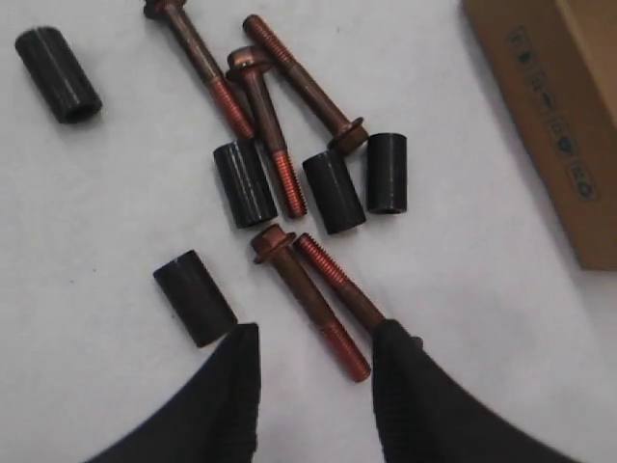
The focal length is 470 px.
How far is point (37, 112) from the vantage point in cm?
19.1

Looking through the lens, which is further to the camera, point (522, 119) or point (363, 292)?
point (522, 119)

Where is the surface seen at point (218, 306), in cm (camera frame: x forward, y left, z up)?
(18.3, 3.7, -3.7)

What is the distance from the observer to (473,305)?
0.22 meters

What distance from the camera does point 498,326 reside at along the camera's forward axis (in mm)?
226

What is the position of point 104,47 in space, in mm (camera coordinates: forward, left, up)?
(201, 88, 69)

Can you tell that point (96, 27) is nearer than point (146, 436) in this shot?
No

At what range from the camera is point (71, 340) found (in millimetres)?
181

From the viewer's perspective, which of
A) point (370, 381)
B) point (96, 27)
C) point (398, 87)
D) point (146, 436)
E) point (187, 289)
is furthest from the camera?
point (398, 87)

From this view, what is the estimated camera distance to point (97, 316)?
0.605ft

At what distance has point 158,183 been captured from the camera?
197 millimetres

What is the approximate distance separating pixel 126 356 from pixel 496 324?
0.537 ft

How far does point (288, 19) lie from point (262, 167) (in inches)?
3.02

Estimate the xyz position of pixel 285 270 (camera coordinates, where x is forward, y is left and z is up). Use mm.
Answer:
(192, 11, -24)

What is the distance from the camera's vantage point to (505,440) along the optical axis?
0.07 metres

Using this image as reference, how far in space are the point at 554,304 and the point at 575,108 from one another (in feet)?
0.31

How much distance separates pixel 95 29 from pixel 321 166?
112 mm

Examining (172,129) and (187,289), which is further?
(172,129)

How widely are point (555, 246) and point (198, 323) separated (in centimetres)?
17.7

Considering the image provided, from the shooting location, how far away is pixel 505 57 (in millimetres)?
228

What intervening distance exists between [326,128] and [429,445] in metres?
0.16

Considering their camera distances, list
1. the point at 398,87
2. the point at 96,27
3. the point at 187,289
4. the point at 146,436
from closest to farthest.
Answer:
the point at 146,436 → the point at 187,289 → the point at 96,27 → the point at 398,87

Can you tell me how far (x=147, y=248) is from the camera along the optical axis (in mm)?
193
